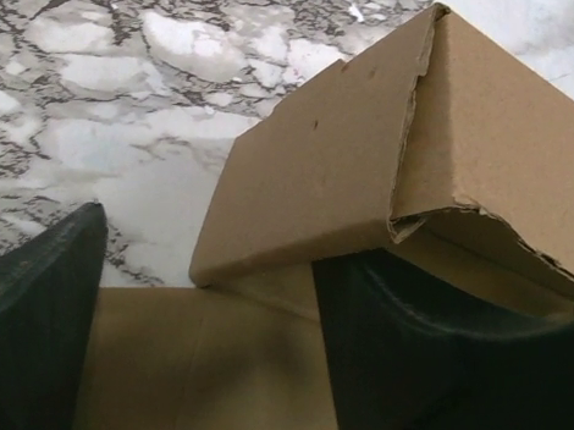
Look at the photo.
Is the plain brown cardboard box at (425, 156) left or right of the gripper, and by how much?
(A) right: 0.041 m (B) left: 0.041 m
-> A
